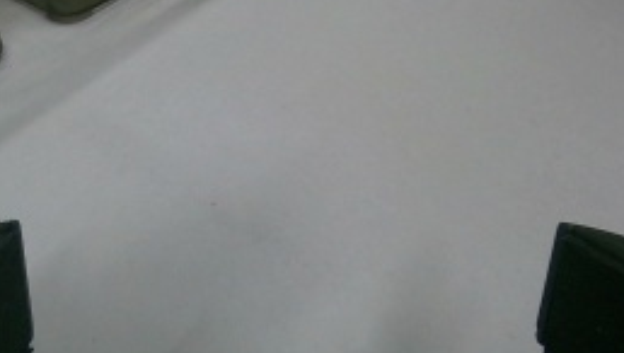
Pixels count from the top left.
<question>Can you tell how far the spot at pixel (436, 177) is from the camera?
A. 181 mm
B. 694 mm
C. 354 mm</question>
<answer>A</answer>
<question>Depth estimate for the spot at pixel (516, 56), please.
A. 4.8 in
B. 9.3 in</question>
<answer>B</answer>
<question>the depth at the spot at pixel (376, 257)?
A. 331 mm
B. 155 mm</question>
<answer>B</answer>
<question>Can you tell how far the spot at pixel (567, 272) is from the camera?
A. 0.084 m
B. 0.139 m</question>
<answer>A</answer>
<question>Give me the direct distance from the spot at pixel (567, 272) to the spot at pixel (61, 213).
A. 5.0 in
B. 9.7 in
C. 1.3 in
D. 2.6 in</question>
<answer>A</answer>
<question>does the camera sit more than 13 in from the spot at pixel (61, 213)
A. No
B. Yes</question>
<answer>A</answer>
